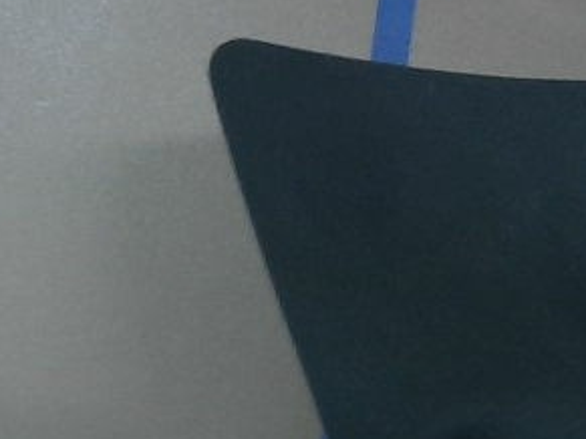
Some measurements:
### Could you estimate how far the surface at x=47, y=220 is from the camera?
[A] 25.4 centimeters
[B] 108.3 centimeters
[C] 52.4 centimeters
A

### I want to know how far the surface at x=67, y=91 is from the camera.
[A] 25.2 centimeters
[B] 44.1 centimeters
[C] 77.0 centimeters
A

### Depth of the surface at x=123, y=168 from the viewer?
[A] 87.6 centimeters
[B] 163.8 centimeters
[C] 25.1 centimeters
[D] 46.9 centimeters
C

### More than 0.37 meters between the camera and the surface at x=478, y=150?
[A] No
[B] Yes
A

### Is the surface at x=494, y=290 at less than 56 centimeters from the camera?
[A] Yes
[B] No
A

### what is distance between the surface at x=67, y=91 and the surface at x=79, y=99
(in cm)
0.4 centimeters

